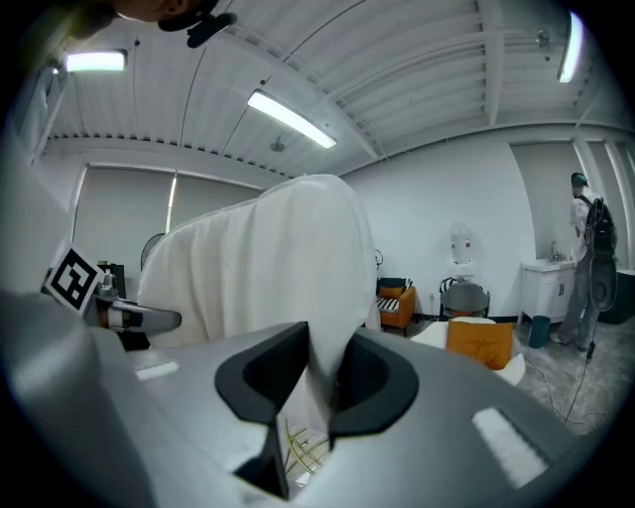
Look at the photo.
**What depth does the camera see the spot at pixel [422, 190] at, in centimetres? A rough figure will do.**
Around 188 centimetres

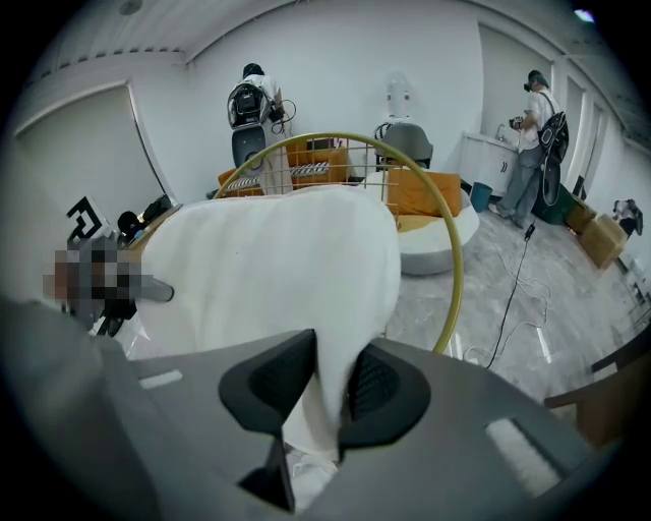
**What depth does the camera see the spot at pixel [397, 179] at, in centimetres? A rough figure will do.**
Around 99 centimetres

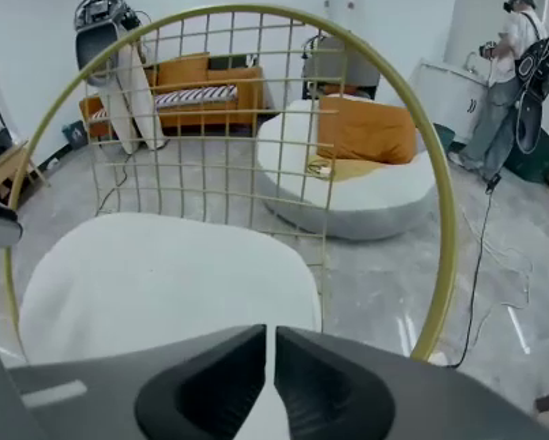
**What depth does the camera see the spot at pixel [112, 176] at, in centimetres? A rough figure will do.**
Around 129 centimetres

